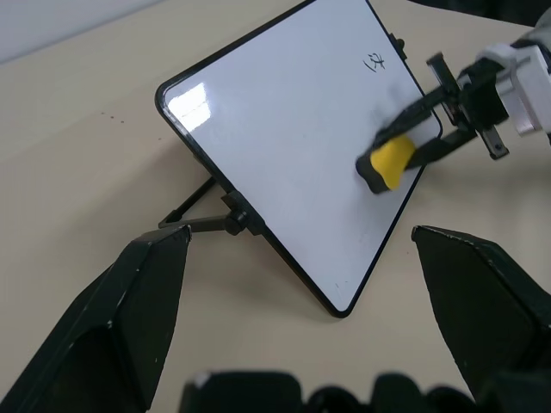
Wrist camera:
### From where the camera is, is the drawing at pixel x=376, y=60 the more distant one compared to the point at x=159, y=233?
[a] No [b] Yes
b

### Quick one: depth of the point at x=102, y=301?
[a] 8.7 centimetres [b] 6.1 centimetres
b

### From this vantage point, how far off is the point at x=407, y=221?
[a] 77.1 centimetres [b] 47.0 centimetres [c] 17.4 centimetres [d] 28.6 centimetres
d

### how far away is the point at x=477, y=256 from the camera in this shot
[a] 3.6 centimetres [b] 7.5 centimetres [c] 1.8 centimetres
b

### Checking: how far is the point at x=311, y=231 from my camera right now?
[a] 22.8 centimetres [b] 31.9 centimetres
a

